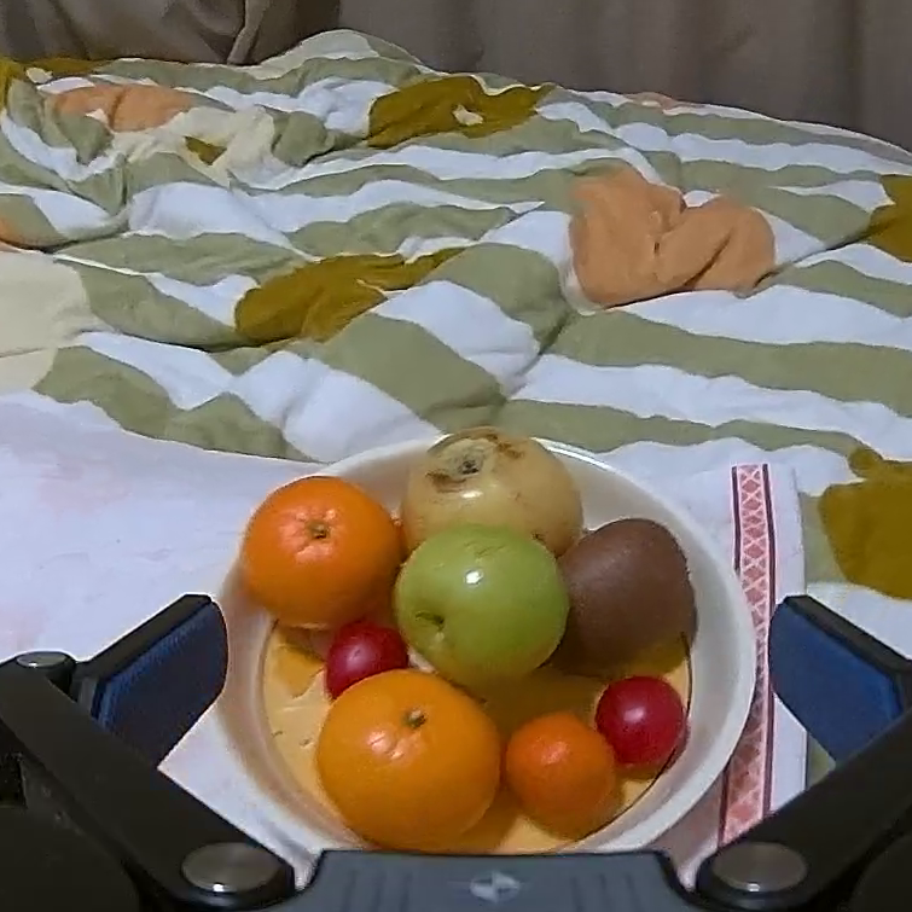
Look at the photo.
<question>Which 3D move takes the round white ceramic bowl seen at x=720, y=603 to the yellowish pear-like fruit seen at x=494, y=488, stated as camera left/right, up/down and forward/back distances?</question>
<answer>Left 8.4cm / up 4.4cm / forward 0.1cm</answer>
<question>is a 10cm opening between the fingers too small for the shiny green apple seen at x=481, y=603?</question>
<answer>No</answer>
<question>Horizontally, relative to the brown kiwi seen at x=625, y=590, is the shiny green apple seen at x=481, y=603 left or right in the picture?</question>
<answer>Left</answer>
<question>which way does the small mandarin seen at x=559, y=770 move in the image to get to the shiny green apple seen at x=481, y=603, up or down?</question>
<answer>Up</answer>
<question>To reach the round white ceramic bowl seen at x=720, y=603, which way would the small mandarin seen at x=559, y=770 need to slide across the image, right or left?</question>
<answer>Right</answer>
